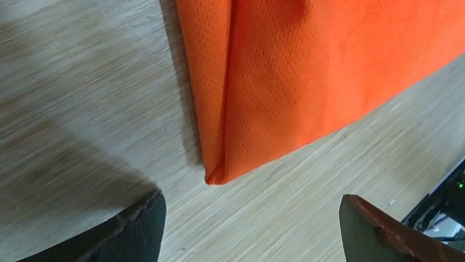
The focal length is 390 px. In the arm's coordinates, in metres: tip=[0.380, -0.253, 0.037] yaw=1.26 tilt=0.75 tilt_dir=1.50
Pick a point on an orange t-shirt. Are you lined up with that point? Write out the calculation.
Orange t-shirt: at (315, 11)
Where the gripper would land, going straight down: (237, 182)
Offset right in the image ≈ 0.022 m
Offset up in the image ≈ 0.067 m
Image right, in the arm's axes = (cos(yaw), sin(yaw)) = (cos(1.26), sin(1.26)) = (0.306, 0.952)
Image up, in the arm's axes = (-sin(yaw), cos(yaw)) = (-0.952, 0.306)
Move = offset right × image right + offset up × image up = 0.022 × (0.306, 0.952) + 0.067 × (-0.952, 0.306) = (-0.057, 0.041) m
New position = tip + move = (0.380, -0.253) + (-0.057, 0.041) = (0.323, -0.212) m
Length of the move = √((-0.057)² + 0.041²) = 0.070 m
Lined up (within 0.02 m)? 0.070 ≥ 0.02, so no
